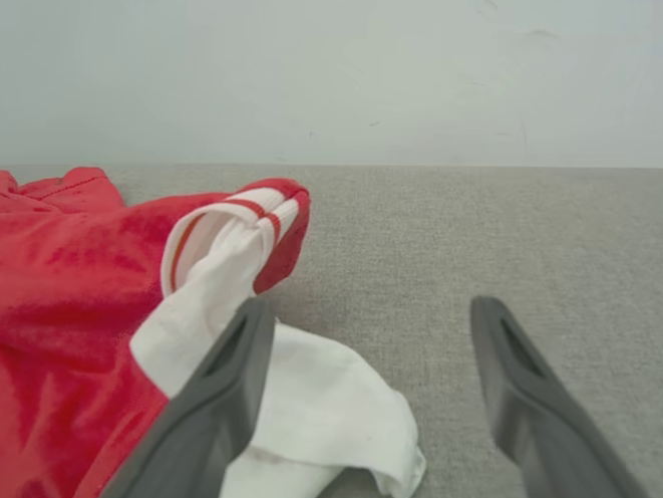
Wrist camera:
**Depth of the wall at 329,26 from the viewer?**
49.4 centimetres.

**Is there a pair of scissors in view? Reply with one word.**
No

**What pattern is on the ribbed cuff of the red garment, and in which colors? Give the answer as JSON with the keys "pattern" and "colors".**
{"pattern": "stripes", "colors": ["red", "white"]}

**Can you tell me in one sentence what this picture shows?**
A gripper with two grey fingers is held over a grey fabric-like surface where a red garment with a striped cuff and a white cloth lie on the left, with a pale wall behind.

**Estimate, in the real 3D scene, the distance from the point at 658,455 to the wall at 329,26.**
45.9 centimetres.

